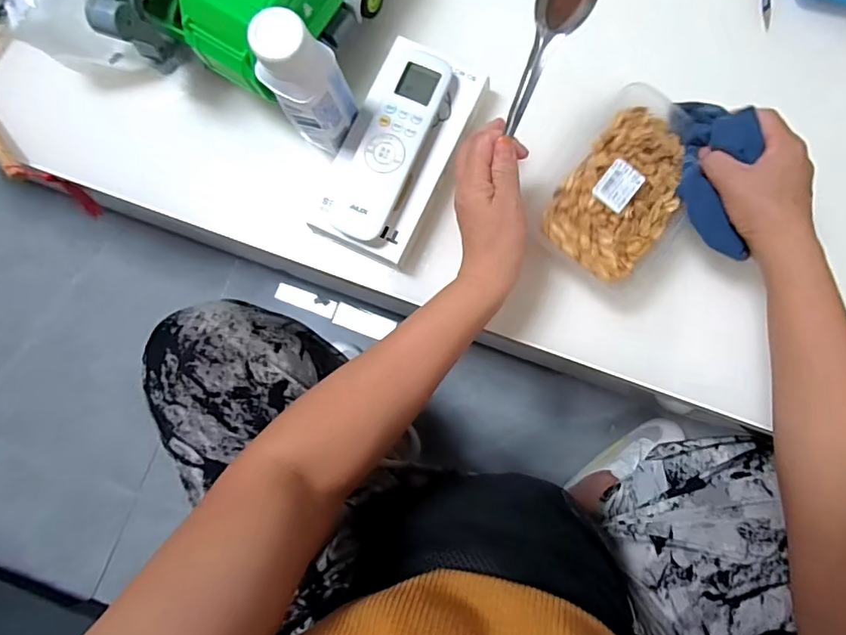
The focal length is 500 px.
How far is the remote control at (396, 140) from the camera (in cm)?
42.8
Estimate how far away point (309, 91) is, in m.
0.366
